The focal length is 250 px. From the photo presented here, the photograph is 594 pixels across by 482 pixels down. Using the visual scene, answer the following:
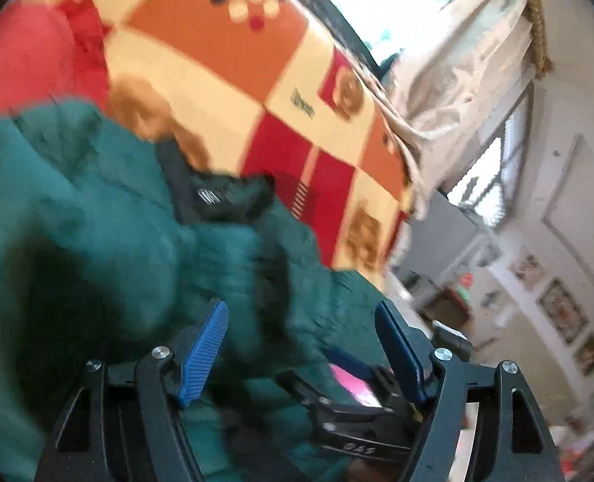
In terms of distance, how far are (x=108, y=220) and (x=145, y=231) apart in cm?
3.9

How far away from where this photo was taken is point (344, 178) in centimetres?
51.5

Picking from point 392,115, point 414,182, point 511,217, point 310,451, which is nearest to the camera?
point 310,451

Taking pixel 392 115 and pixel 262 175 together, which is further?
pixel 392 115

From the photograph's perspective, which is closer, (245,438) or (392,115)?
(245,438)

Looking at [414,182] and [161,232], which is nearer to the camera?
[161,232]

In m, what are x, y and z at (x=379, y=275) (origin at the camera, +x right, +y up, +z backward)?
(0.229, -0.095, -0.672)

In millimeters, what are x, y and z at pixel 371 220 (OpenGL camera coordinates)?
(196, 53, -638)

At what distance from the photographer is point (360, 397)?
39.2cm

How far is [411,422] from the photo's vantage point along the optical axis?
13.7 centimetres

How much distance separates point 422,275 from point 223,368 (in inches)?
40.21

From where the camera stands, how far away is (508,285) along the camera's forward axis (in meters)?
3.209

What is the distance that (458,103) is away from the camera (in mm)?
675

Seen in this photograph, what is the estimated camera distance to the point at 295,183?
1.422ft

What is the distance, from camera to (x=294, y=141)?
0.407m

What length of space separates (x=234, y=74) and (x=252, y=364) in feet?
1.235

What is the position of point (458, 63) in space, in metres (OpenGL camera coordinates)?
(0.612, 0.683, -0.625)

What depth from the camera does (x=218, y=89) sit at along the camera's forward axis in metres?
0.288

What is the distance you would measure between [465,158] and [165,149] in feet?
6.631

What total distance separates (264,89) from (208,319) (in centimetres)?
35.7

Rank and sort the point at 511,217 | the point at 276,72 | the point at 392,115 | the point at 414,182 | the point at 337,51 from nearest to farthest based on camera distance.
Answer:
the point at 276,72 → the point at 337,51 → the point at 392,115 → the point at 414,182 → the point at 511,217

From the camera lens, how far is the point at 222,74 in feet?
0.929

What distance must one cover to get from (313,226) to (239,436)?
0.384 m
